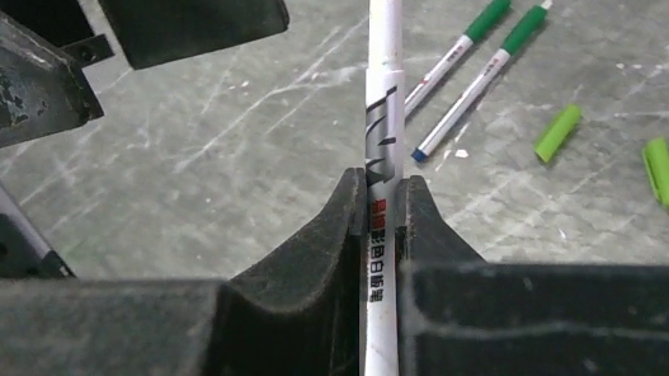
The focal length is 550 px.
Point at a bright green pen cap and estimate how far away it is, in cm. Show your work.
Position in the image: (546, 146)
Endpoints: (539, 157), (576, 105)
Span in the image = sqrt((576 - 539)**2 + (157 - 105)**2) = 64 px
Real span ~ 4.2 cm
Depth = focal length * real span / span in the image = 550 * 4.2 / 64 = 36.1 cm
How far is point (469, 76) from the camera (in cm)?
40.5
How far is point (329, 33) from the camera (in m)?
0.46
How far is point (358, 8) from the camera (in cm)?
46.5
